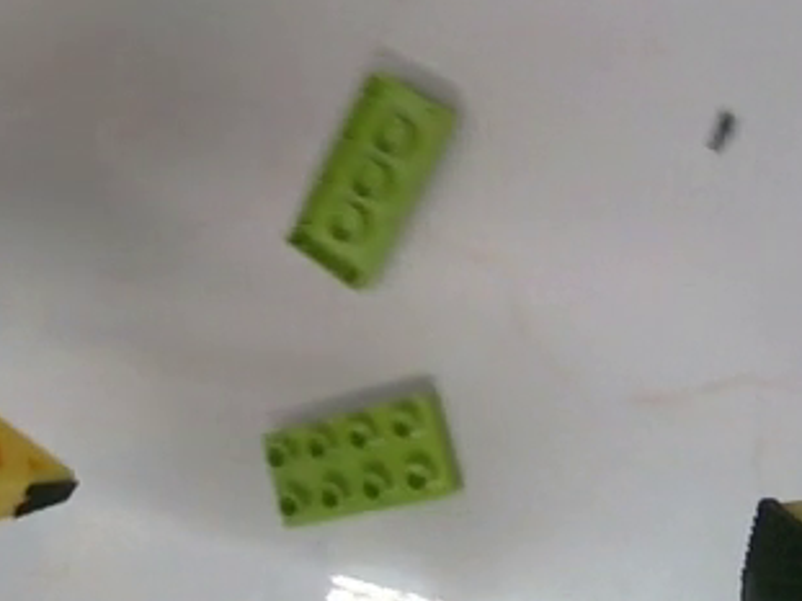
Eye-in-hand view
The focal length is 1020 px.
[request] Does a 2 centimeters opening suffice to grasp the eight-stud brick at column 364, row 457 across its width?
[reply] No
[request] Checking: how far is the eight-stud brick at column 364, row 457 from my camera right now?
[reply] 0.320 meters
